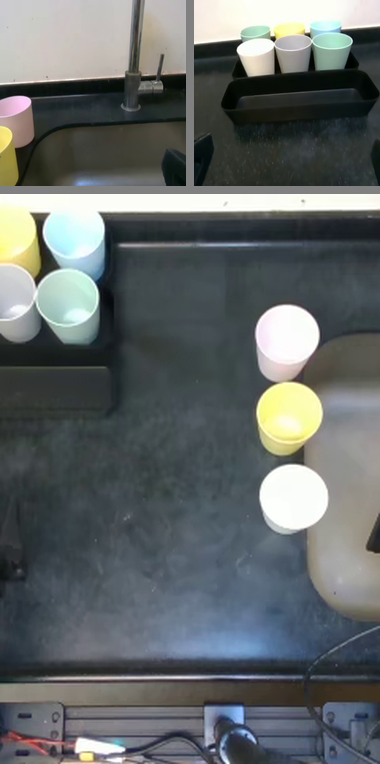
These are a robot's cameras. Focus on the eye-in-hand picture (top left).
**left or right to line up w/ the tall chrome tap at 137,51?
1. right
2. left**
1. right

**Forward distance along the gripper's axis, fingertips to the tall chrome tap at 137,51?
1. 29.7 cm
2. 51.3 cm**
1. 29.7 cm

